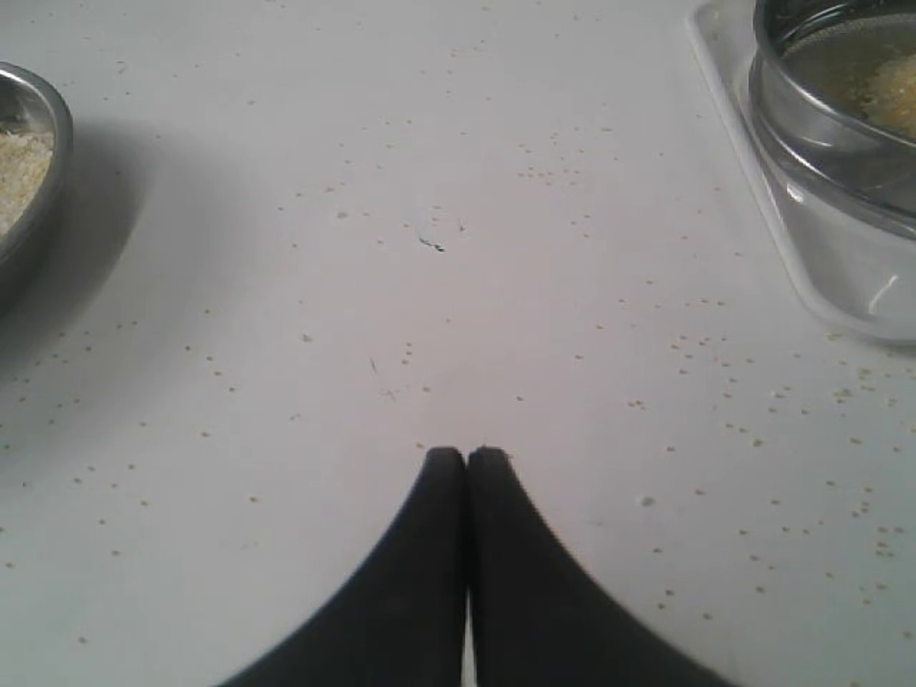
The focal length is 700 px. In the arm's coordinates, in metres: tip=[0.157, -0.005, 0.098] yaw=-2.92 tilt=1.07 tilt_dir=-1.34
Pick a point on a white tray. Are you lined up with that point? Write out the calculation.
White tray: at (850, 271)
Going straight down, the gripper lands at: (470, 679)
Offset right in the image ≈ 0.162 m
Offset up in the image ≈ 0.153 m
Image right, in the arm's axes = (cos(yaw), sin(yaw)) = (cos(-2.92), sin(-2.92)) = (-0.976, -0.220)
Image up, in the arm's axes = (-sin(yaw), cos(yaw)) = (0.220, -0.976)
Move = offset right × image right + offset up × image up = 0.162 × (-0.976, -0.220) + 0.153 × (0.220, -0.976) = (-0.124, -0.185) m
Goal = tip + move = (0.157, -0.005) + (-0.124, -0.185) = (0.033, -0.190) m
Distance to move = √((-0.124)² + (-0.185)²) = 0.223 m
Lined up (within 0.02 m)? 0.223 ≥ 0.02, so no
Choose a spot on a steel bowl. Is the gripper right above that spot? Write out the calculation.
Steel bowl: at (850, 161)
Going straight down, the gripper lands at: (470, 679)
Offset right in the image ≈ 0.166 m
Offset up in the image ≈ 0.194 m
Image right, in the arm's axes = (cos(yaw), sin(yaw)) = (cos(-2.92), sin(-2.92)) = (-0.976, -0.220)
Image up, in the arm's axes = (-sin(yaw), cos(yaw)) = (0.220, -0.976)
Move = offset right × image right + offset up × image up = 0.166 × (-0.976, -0.220) + 0.194 × (0.220, -0.976) = (-0.119, -0.226) m
Goal = tip + move = (0.157, -0.005) + (-0.119, -0.226) = (0.038, -0.231) m
Distance to move = √((-0.119)² + (-0.226)²) = 0.255 m
Lined up (within 0.02 m)? 0.255 ≥ 0.02, so no
